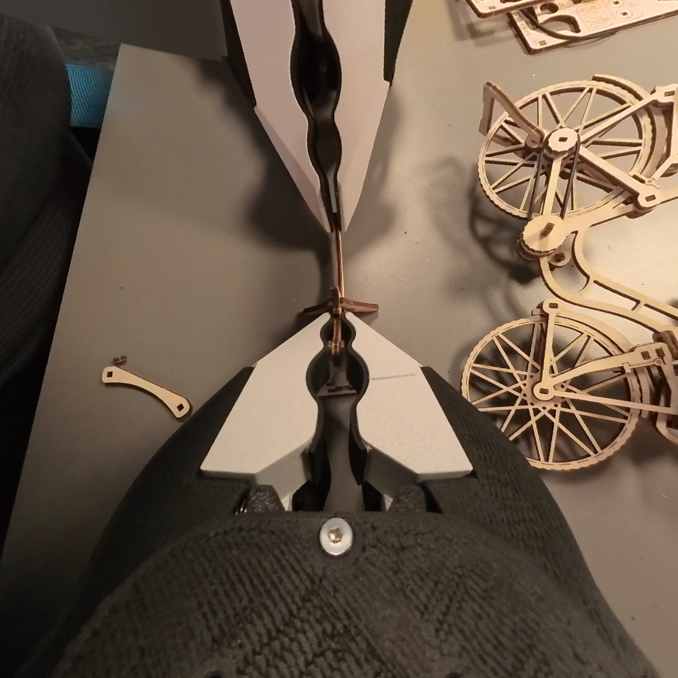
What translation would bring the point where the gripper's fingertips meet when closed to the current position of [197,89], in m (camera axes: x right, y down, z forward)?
(-0.104, -0.170, 0.056)

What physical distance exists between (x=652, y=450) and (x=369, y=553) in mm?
155

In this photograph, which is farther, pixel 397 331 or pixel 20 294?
pixel 20 294

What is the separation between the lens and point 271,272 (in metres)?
0.167

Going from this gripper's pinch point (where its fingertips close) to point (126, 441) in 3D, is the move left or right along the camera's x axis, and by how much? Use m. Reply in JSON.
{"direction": "left", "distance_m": 0.112}

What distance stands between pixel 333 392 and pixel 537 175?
13.9cm

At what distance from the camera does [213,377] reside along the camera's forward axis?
0.508 feet

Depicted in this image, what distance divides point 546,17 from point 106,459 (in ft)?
1.250

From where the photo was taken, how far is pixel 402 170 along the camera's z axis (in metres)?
0.175

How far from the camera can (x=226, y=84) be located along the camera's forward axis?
20.7 centimetres

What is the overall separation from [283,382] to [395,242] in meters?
0.113

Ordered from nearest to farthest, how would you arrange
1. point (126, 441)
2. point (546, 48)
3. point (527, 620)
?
1. point (527, 620)
2. point (126, 441)
3. point (546, 48)

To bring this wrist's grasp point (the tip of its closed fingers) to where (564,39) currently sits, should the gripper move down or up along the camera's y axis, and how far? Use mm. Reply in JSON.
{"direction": "up", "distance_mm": 179}

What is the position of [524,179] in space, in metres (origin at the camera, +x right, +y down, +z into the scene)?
(0.089, -0.077, 0.137)

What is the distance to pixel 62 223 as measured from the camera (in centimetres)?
21.2

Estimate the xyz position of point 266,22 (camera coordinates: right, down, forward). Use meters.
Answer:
(-0.030, -0.129, 0.116)

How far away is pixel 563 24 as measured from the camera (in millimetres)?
190

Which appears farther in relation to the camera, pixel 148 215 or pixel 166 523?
pixel 148 215

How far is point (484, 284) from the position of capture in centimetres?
15.3

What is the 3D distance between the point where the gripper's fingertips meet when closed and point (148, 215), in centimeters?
14.4

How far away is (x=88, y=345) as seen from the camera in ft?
0.546

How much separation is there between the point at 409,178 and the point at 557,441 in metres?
0.161

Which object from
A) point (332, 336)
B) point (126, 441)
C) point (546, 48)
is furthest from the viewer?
point (546, 48)

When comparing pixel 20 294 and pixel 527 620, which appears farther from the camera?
pixel 20 294

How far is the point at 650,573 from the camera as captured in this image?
116mm

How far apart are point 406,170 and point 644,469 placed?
0.192 m

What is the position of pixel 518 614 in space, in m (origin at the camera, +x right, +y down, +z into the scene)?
(0.026, 0.040, 0.041)
